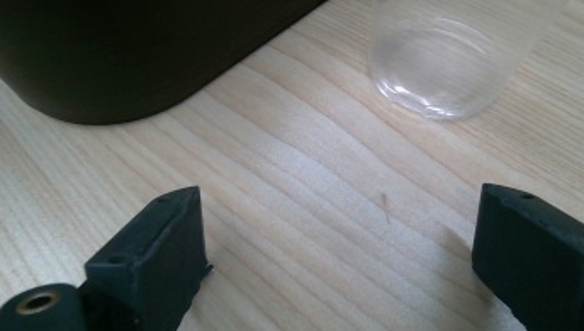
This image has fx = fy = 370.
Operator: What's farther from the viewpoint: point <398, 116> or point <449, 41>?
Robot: Point <398, 116>
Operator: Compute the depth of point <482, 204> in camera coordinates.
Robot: 0.08 m
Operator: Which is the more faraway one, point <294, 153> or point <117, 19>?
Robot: Point <294, 153>
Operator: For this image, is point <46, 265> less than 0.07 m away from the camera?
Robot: No
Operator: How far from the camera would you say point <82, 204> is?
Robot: 0.11 m
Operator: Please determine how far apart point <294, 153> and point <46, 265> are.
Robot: 0.08 m
